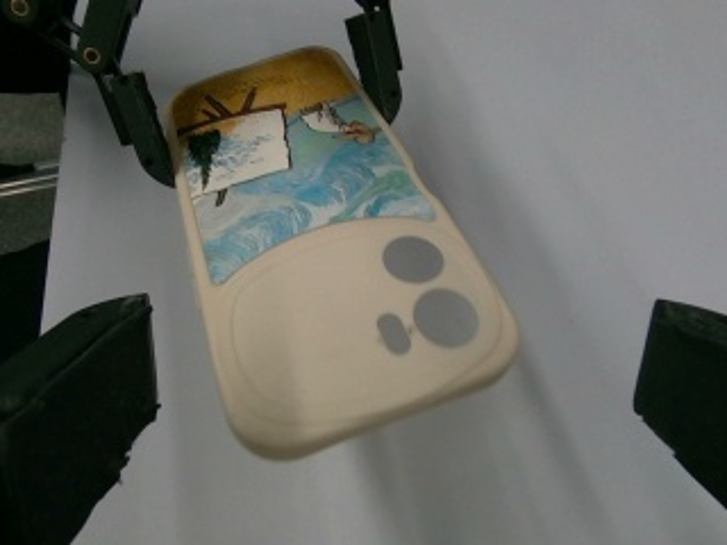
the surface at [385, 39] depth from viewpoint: 18.0 centimetres.
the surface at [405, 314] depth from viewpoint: 13.5 centimetres.
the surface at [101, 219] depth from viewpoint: 28.3 centimetres.
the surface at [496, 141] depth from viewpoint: 30.3 centimetres.
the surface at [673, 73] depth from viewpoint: 32.9 centimetres.
